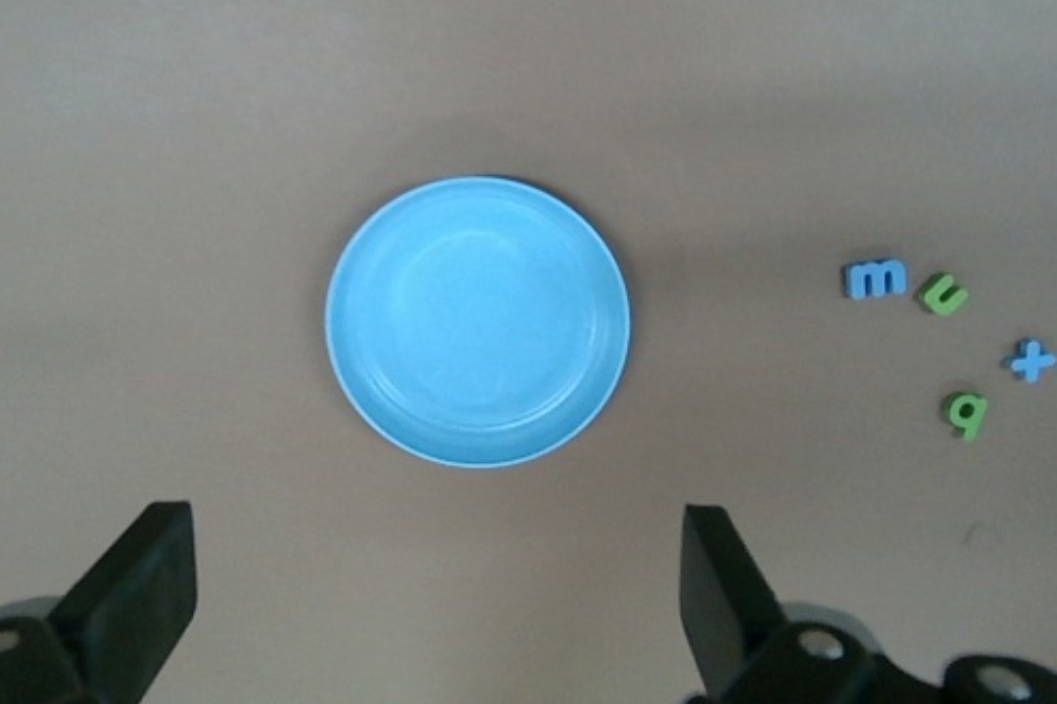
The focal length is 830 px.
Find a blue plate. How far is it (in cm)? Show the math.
Location: (477, 324)
Edges: (324, 322), (630, 322)
Size in pixels = 630 - 324 = 306 px
True size ≈ 20.2 cm
Distance = focal length · true size / size in pixels = 830 · 20.2 / 306 = 54.8 cm
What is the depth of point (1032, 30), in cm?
52.4
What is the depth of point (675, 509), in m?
0.594
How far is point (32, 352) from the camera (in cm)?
57.8
